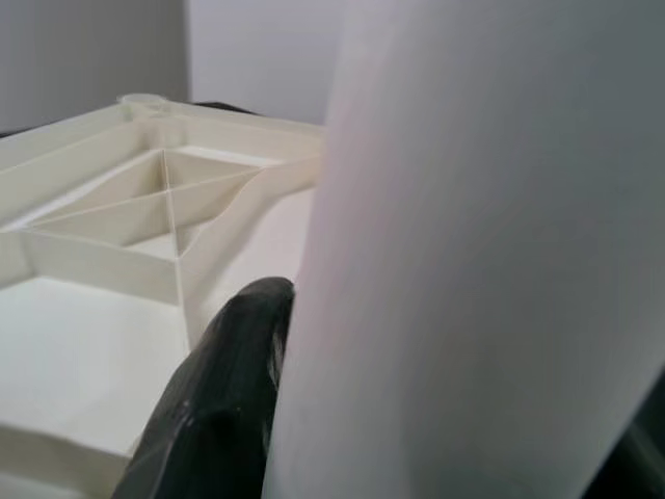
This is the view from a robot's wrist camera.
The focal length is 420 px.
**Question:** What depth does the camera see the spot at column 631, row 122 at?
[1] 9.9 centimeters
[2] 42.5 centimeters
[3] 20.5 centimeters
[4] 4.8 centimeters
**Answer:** [4]

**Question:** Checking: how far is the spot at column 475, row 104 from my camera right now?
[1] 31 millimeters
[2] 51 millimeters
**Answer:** [2]

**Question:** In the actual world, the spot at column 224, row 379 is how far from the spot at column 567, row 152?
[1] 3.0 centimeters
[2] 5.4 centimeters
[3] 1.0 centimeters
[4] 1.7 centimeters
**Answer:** [2]

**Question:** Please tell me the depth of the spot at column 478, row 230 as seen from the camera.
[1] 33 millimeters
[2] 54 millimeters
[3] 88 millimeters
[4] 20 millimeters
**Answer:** [2]

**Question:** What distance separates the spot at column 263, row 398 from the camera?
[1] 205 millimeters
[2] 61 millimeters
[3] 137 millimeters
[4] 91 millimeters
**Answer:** [2]

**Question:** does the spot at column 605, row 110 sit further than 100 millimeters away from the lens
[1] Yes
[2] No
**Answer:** [2]

